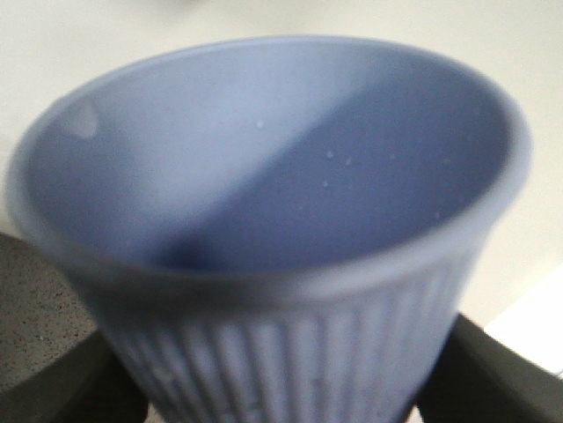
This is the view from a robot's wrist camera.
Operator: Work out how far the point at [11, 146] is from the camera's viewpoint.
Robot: Estimated at 34.4 centimetres.
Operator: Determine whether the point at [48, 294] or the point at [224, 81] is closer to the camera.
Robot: The point at [224, 81] sits closer.
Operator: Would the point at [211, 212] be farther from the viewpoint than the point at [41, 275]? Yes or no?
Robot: no
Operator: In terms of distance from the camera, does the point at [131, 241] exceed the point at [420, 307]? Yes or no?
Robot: yes
